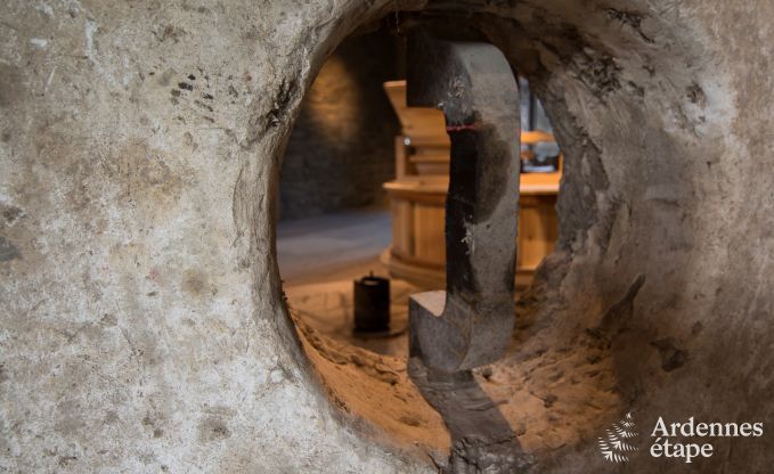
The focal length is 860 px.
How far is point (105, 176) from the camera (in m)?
1.591
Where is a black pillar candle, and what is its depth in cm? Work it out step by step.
Position in the image: (372, 303)
Edges: (372, 272), (372, 331)
Size in the image = 331 - 272 = 59 px
Actual size ≈ 20.0 cm
Distance from the camera = focal length × actual size / size in the image = 860 × 20.0 / 59 = 291.5 cm
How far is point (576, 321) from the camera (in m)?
2.092
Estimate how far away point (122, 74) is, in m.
1.583
